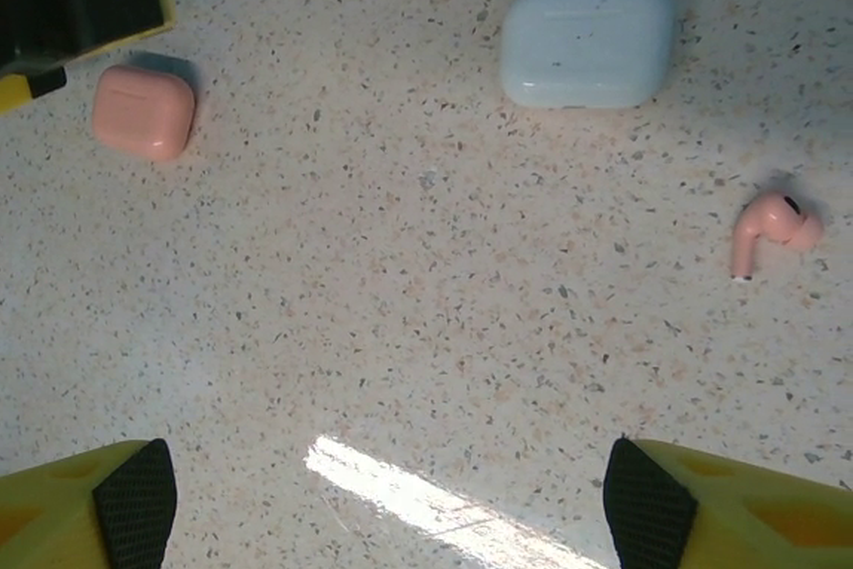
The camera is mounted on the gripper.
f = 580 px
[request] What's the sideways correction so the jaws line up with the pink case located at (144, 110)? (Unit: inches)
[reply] left: 4.7 inches
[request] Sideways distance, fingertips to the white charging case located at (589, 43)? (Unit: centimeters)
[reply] right: 7.2 centimeters
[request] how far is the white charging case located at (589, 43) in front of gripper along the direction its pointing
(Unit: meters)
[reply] approx. 0.148 meters
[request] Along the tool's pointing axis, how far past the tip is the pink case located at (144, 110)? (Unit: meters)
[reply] approx. 0.221 meters
